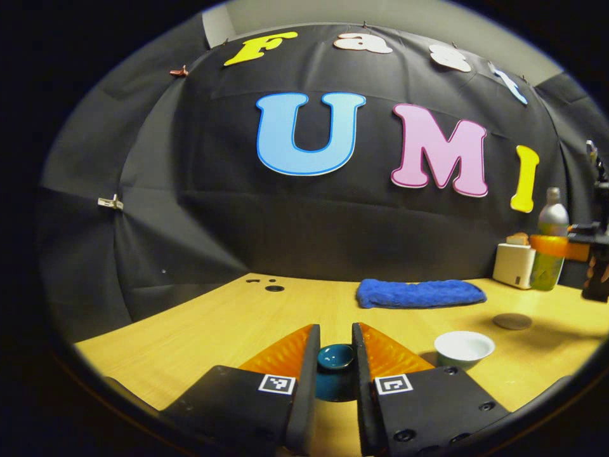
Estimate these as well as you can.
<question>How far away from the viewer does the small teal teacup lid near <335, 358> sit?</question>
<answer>0.102 metres</answer>
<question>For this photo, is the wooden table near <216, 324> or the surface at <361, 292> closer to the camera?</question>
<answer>the wooden table near <216, 324></answer>
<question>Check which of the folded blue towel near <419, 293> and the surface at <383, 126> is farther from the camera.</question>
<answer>the surface at <383, 126></answer>
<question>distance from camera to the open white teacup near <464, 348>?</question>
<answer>0.149 metres</answer>
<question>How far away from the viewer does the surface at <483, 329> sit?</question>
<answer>0.213 metres</answer>
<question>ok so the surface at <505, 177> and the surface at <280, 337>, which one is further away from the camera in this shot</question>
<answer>the surface at <505, 177></answer>
